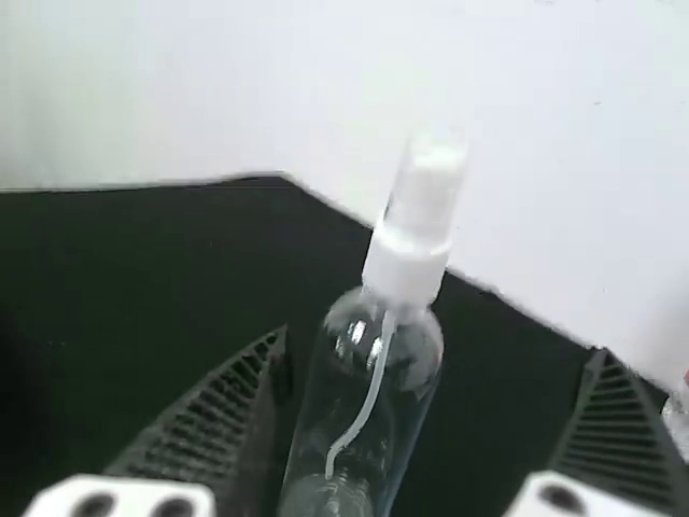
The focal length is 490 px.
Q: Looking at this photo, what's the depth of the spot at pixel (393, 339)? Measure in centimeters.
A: 13.8
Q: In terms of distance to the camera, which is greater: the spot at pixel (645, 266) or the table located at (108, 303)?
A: spot at pixel (645, 266)
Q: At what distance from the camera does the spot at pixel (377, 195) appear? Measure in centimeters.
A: 46.3
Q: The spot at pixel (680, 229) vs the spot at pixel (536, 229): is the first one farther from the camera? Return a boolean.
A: false
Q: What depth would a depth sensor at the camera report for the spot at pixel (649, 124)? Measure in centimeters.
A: 31.2
